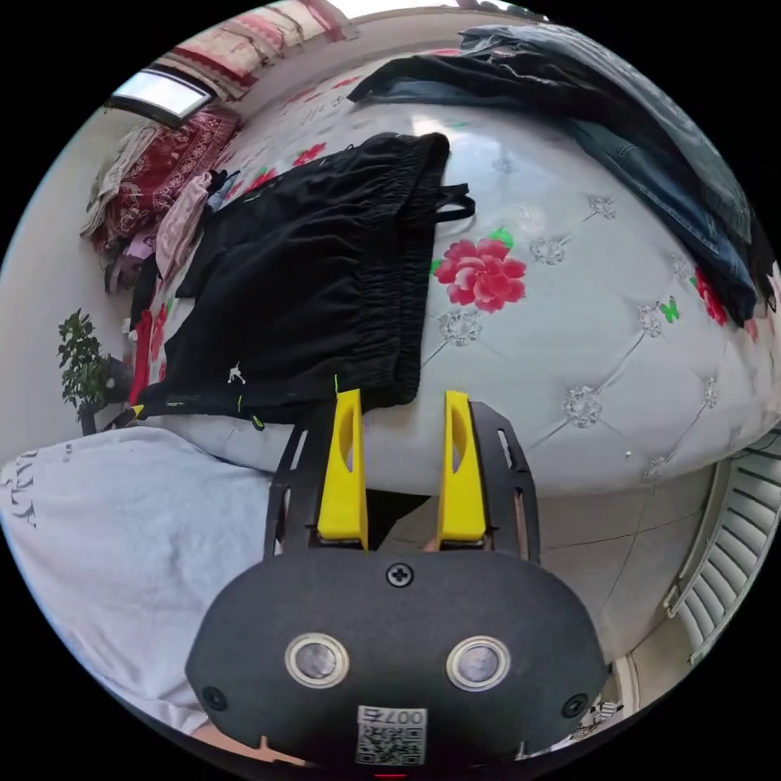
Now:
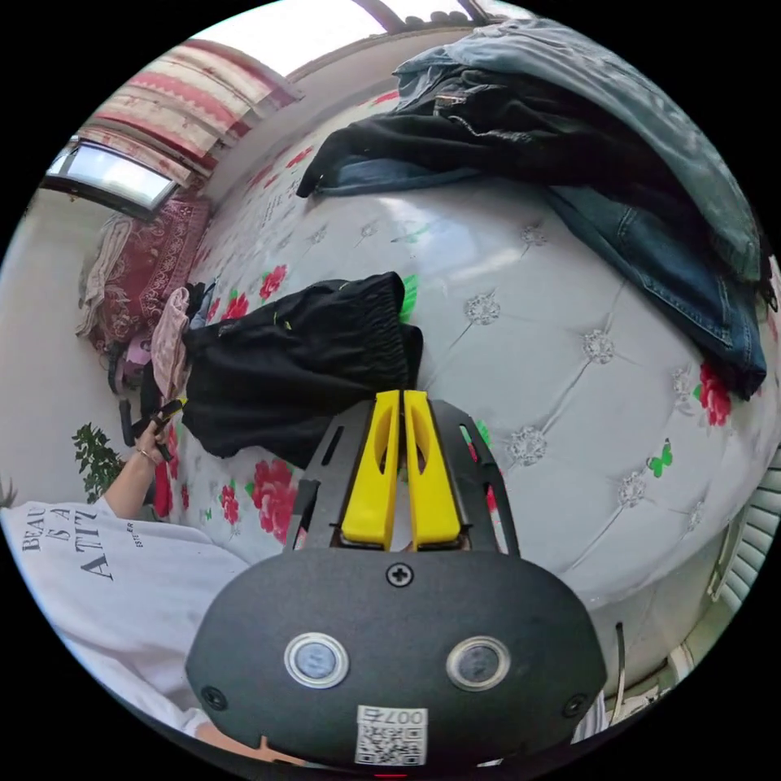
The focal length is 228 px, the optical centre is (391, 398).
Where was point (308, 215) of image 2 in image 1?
[353, 114]
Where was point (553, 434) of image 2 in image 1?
[566, 247]
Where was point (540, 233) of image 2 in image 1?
[558, 143]
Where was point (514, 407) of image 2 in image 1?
[531, 222]
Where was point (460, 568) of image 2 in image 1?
on the gripper
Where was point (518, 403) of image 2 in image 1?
[534, 220]
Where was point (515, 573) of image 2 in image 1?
on the gripper
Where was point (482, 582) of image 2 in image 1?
on the gripper
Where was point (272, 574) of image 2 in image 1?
on the gripper
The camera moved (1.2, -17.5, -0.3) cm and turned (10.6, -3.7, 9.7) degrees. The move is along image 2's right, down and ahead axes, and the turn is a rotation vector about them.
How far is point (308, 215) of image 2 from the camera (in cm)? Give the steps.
Same point in image 1: (353, 114)
Lens distortion: too large to triangulate
Estimated depth ≈ 39.3 cm
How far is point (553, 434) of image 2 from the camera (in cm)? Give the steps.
Same point in image 1: (566, 247)
Lens distortion: too large to triangulate
Estimated depth ≈ 17.1 cm
